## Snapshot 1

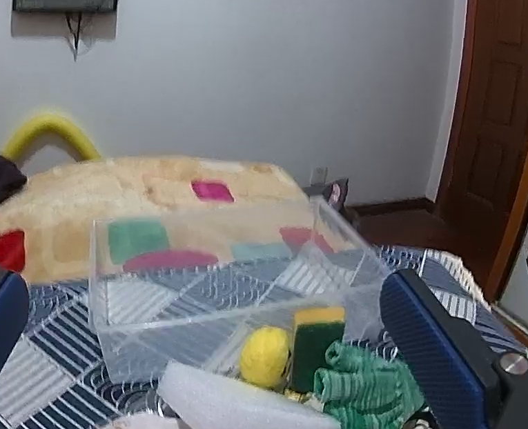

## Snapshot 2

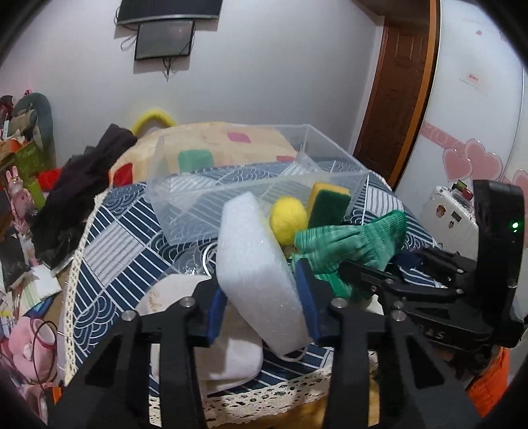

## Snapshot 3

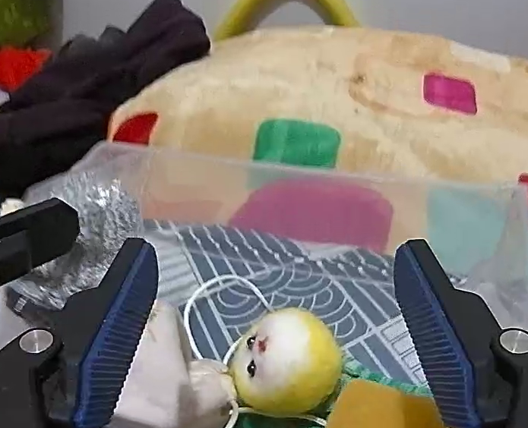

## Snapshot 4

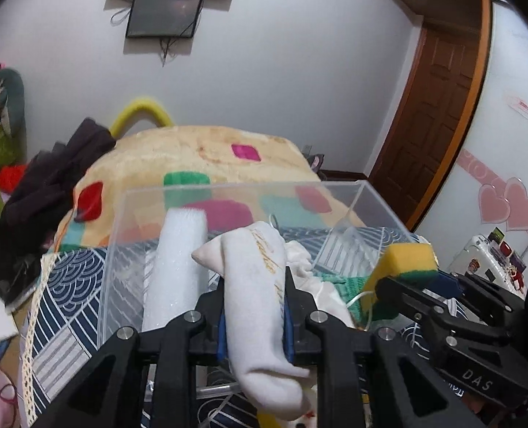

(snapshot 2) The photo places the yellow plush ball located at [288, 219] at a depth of 19 centimeters.
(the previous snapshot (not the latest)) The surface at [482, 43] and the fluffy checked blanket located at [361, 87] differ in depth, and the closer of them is the fluffy checked blanket located at [361, 87].
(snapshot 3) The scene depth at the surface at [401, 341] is 25 centimeters.
